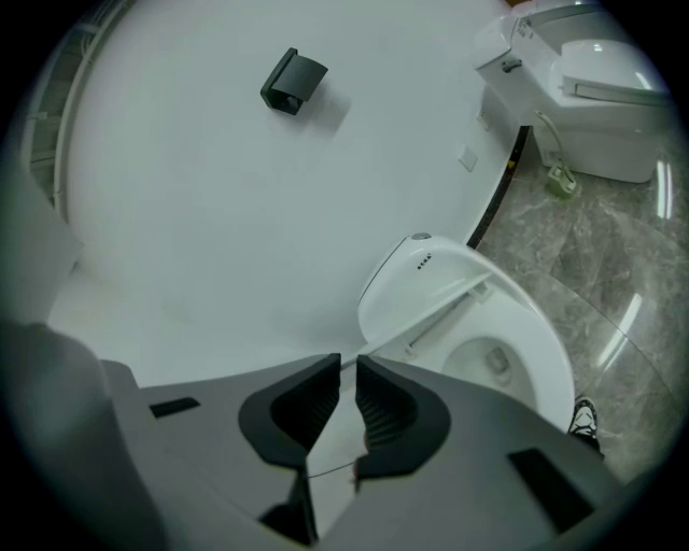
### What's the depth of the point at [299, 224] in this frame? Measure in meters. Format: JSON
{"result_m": 0.561}

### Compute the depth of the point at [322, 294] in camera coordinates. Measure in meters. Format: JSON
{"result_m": 0.731}

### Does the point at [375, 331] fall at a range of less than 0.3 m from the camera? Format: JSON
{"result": false}

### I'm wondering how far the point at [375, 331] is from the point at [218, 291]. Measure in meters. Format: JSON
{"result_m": 0.693}

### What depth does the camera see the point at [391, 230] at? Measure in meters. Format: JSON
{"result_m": 0.639}

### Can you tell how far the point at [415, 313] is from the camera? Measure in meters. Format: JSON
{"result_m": 0.448}

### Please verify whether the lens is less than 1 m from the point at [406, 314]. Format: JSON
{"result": true}

